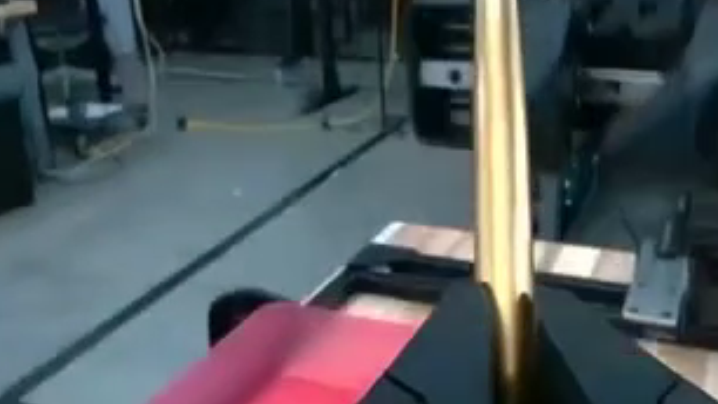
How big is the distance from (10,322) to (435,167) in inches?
73.07

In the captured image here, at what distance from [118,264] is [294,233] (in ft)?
2.058

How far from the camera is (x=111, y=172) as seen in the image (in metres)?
3.663

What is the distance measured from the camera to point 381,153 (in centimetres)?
372.7

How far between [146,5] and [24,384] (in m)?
3.888

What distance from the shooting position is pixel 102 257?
2.823 m

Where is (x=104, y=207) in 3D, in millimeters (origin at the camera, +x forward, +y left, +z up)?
(3259, 1037, -22)

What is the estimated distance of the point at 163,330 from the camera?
7.639 ft

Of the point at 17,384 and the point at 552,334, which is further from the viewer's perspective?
the point at 17,384

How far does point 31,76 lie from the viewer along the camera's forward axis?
341.3 cm

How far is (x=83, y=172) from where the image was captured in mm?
3684

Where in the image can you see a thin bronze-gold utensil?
(489, 158)

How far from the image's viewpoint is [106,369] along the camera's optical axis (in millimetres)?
2160

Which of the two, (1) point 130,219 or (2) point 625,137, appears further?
(1) point 130,219

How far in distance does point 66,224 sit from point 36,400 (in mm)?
1197

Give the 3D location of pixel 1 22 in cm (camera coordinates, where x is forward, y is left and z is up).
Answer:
(343.2, 153.4, 77.9)

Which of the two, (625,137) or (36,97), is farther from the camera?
(36,97)

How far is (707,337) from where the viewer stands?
657 millimetres
